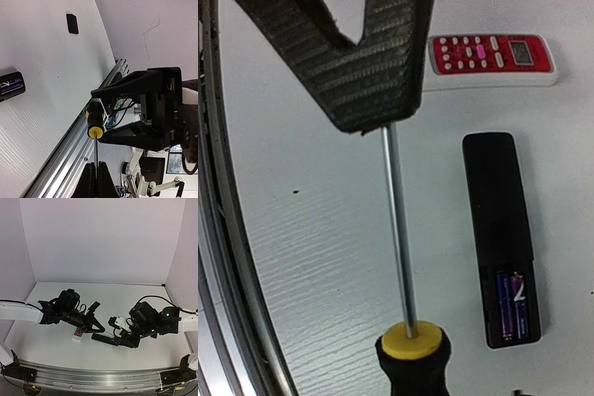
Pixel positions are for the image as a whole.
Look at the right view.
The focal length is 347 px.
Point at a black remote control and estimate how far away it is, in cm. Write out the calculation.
Position in the image: (503, 232)
Opposite edges: (475, 242), (530, 235)
Size in the image = sqrt((530 - 475)**2 + (242 - 235)**2) = 55 px
Real size ~ 3.9 cm
Distance = focal length * real size / size in the image = 347 * 3.9 / 55 = 24.6 cm
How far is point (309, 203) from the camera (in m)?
0.246
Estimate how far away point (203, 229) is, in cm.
23.0
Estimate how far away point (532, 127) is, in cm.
26.2
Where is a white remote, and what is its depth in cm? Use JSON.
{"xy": [490, 55], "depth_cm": 25.4}
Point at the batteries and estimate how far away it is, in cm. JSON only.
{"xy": [514, 302], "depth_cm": 22.3}
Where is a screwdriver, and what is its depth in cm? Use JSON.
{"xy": [418, 373], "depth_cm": 7.5}
